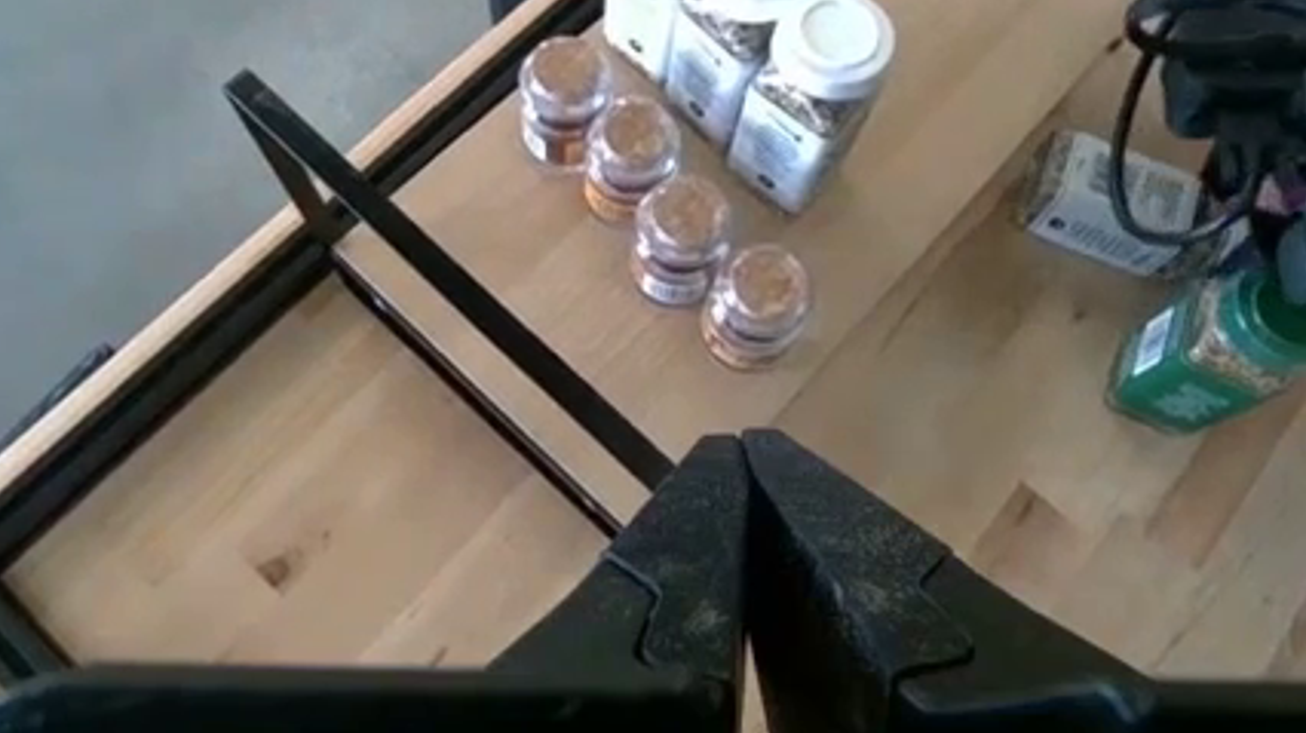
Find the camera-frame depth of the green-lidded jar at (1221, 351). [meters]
0.414
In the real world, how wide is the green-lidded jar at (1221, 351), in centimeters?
5.3
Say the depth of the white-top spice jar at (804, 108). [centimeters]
39.2
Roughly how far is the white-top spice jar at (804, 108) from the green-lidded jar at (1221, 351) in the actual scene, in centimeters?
20.5
